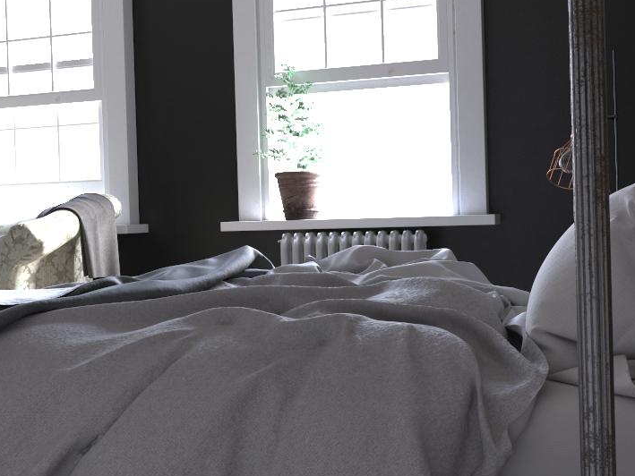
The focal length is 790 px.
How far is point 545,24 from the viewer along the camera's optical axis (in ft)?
17.3

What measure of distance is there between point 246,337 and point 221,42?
4.71 metres

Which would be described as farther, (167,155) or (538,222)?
(167,155)

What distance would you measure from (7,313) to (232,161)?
422 cm

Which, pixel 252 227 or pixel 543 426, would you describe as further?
pixel 252 227

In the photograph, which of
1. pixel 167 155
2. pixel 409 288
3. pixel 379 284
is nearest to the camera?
pixel 409 288

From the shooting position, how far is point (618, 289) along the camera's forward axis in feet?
5.14

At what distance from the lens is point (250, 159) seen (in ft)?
19.4

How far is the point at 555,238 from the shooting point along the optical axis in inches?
209

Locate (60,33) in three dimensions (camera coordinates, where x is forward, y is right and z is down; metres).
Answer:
(6.50, -2.07, -1.65)

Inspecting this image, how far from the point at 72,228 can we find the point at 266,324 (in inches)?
135

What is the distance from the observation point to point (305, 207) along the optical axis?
18.5 feet

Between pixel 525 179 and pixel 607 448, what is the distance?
4.79 m

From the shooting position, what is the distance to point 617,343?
1.56 m

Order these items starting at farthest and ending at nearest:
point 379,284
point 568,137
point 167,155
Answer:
point 167,155 → point 568,137 → point 379,284

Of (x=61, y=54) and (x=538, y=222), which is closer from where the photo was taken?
(x=538, y=222)

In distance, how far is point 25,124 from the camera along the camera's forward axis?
264 inches

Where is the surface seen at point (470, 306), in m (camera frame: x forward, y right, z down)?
(1.97, 0.38, 0.17)

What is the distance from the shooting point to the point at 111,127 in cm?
630

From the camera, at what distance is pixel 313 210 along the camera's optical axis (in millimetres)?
5649

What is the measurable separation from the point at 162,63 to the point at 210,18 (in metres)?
0.53

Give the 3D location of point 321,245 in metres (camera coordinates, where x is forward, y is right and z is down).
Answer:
(5.50, 0.03, 0.05)

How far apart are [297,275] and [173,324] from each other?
717 mm
